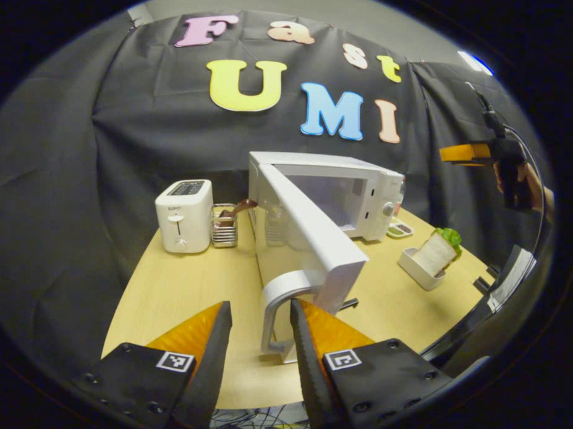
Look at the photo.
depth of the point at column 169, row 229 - 41 cm
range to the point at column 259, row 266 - 45 cm
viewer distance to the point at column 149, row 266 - 39 cm
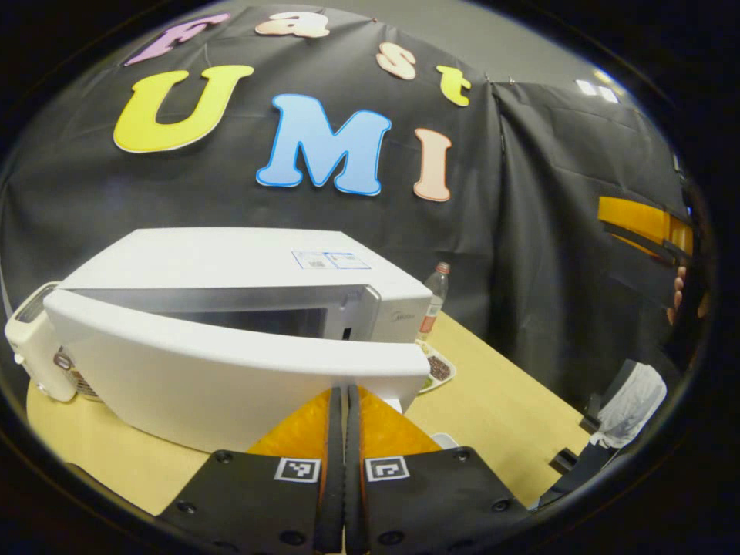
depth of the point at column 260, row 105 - 41 cm
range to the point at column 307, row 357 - 13 cm
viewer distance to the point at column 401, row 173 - 69 cm
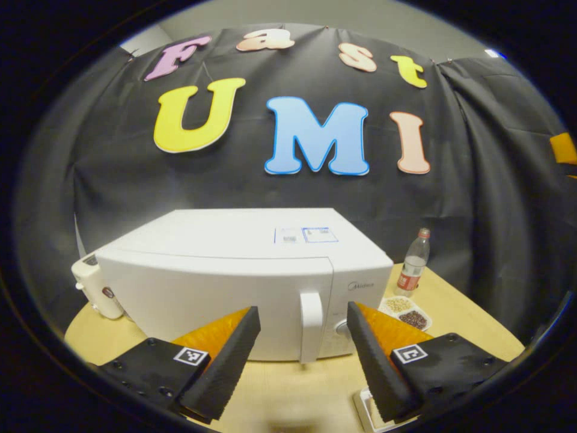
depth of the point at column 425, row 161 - 60 cm
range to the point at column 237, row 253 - 22 cm
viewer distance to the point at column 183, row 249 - 22 cm
